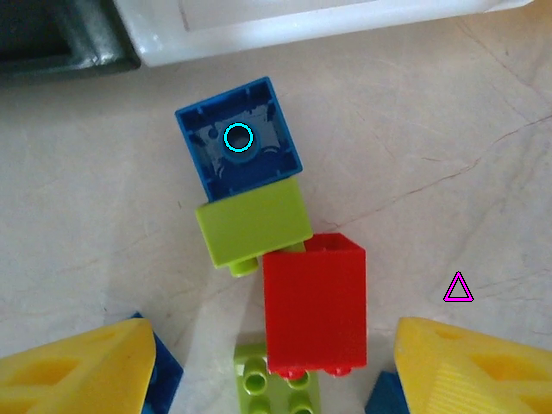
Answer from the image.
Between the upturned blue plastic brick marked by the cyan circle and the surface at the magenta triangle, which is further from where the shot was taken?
The surface at the magenta triangle
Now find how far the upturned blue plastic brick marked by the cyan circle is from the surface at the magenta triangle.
10.7 cm
